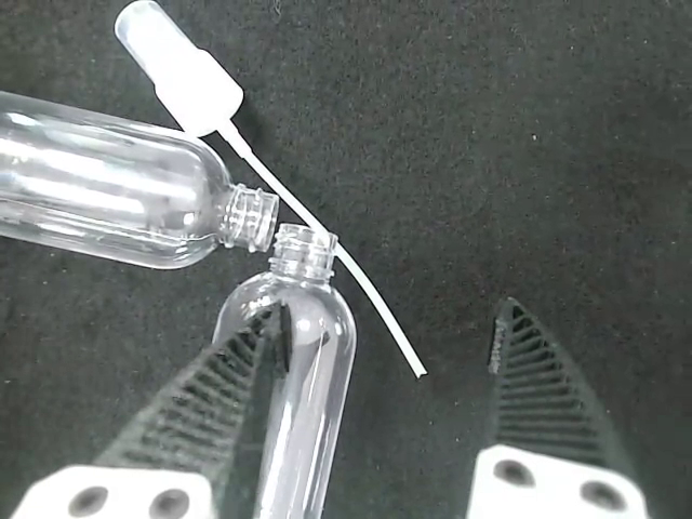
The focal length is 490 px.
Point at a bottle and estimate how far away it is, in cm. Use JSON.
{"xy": [97, 184], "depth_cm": 13.9}
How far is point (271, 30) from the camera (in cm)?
18.6
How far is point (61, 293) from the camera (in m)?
0.171
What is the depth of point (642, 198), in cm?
18.2
